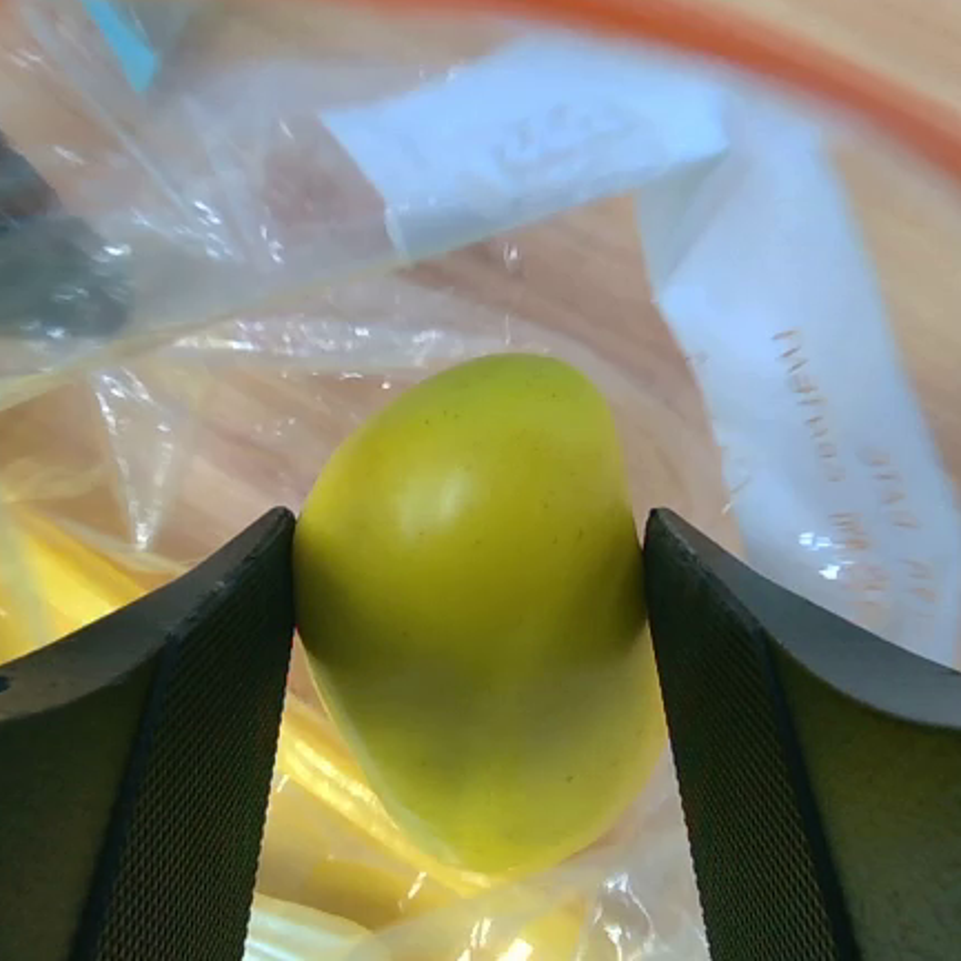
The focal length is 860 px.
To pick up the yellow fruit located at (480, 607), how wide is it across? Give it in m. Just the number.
0.055

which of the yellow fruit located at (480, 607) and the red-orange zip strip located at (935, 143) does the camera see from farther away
red-orange zip strip

